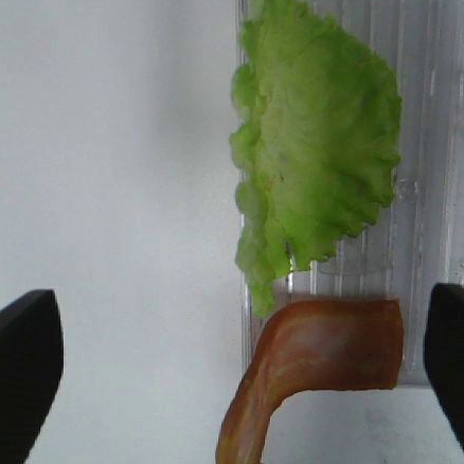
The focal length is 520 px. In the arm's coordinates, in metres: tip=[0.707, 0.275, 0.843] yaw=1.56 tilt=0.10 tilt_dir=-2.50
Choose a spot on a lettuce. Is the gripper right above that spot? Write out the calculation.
Lettuce: at (316, 101)
Where the gripper would land: (254, 191)
Offset right in the image: about 0.023 m
Offset up in the image: about 0.040 m
Image right, in the arm's axes = (cos(yaw), sin(yaw)) = (cos(1.56), sin(1.56)) = (0.011, 1.000)
Image up, in the arm's axes = (-sin(yaw), cos(yaw)) = (-1.000, 0.011)
Move = offset right * image right + offset up * image up = 0.023 * (0.011, 1.000) + 0.040 * (-1.000, 0.011) = (-0.040, 0.023) m
New position = tip + move = (0.707, 0.275) + (-0.040, 0.023) = (0.667, 0.298) m
Distance to move = sqrt((-0.040)^2 + 0.023^2) = 0.046 m
Lined up (within 0.02 m)? 0.046 >= 0.02, so no
